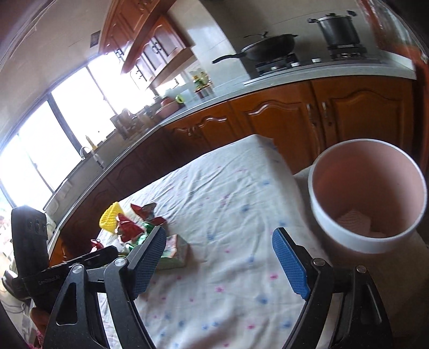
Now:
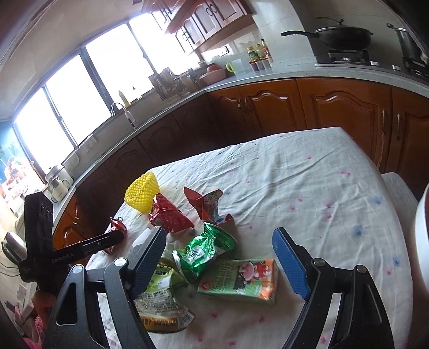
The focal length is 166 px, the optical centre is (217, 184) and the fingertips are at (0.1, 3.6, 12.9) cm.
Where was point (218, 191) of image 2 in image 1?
[153, 203]
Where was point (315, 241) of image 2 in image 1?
[213, 221]
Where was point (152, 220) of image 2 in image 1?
[117, 231]
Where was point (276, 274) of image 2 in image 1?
[185, 246]
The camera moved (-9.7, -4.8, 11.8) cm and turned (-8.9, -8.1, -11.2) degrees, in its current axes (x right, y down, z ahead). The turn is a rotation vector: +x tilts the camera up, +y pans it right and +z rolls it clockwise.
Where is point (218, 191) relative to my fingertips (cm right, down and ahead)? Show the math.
Match in image 1: (153, 203)
Lens distortion: too large to triangulate
Depth by eye ≈ 24.9 cm
Right of the camera = (x - centre x) × depth / focal length = (218 - 217) × 24.9 / 166 = 0.1 cm
Down from the camera = (y - centre y) × depth / focal length = (191 - 184) × 24.9 / 166 = 1.0 cm
Offset = (right, down, depth) - fingertips = (0.1, 1.0, 24.9) - (0.1, 3.6, 12.9) = (0.0, -2.6, 12.0) cm
Between the fingers? no
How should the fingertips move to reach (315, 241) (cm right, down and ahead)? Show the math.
Match in image 1: (213, 221)
Lens distortion: too large to triangulate
Depth by eye ≈ 16.9 cm
Right of the camera ≈ 12.1 cm
Down from the camera ≈ 7.0 cm
Offset = (right, down, depth) - fingertips = (12.1, 7.0, 16.9) - (0.1, 3.6, 12.9) = (12.0, 3.4, 4.0) cm
Between the fingers? no
